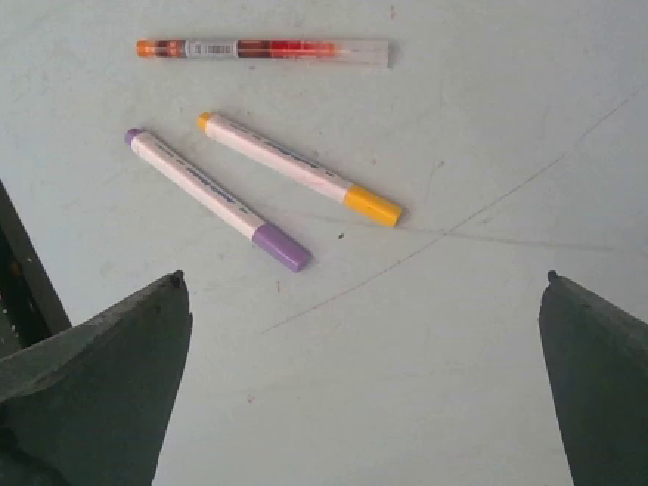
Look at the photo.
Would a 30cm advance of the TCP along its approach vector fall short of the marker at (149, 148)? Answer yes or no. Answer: no
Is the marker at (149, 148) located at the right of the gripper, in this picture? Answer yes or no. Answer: no
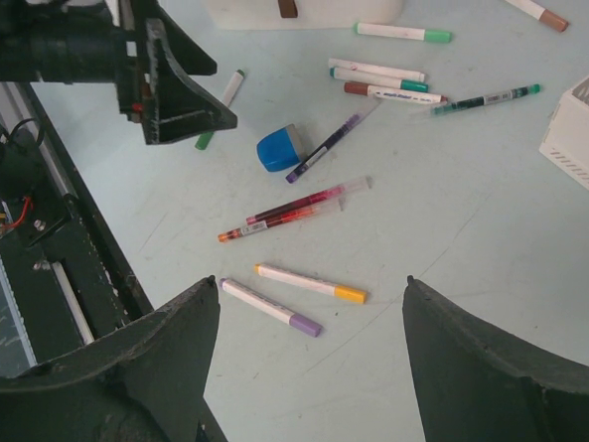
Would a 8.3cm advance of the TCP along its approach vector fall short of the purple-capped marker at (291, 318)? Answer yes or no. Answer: yes
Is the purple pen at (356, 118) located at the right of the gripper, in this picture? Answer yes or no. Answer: yes
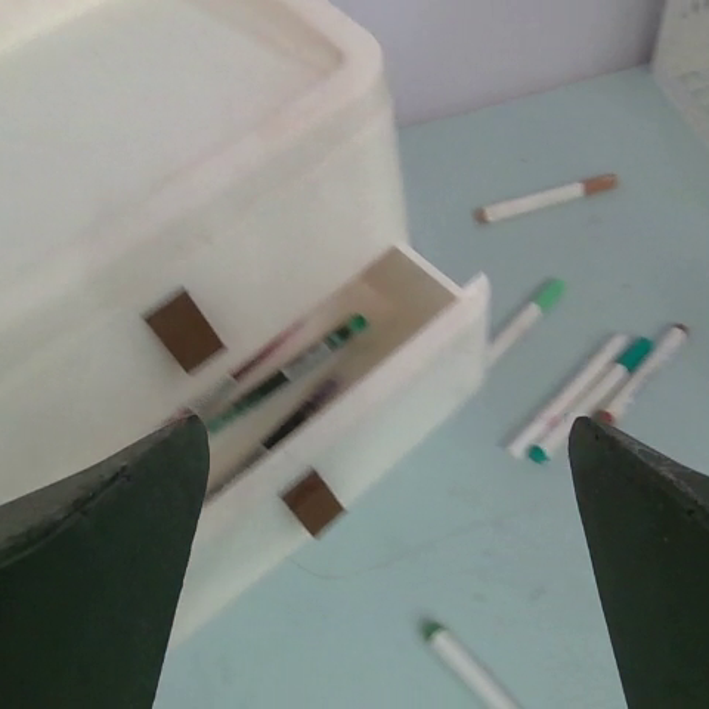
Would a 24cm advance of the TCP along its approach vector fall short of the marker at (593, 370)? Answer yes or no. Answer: no
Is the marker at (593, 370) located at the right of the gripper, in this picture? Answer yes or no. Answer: yes
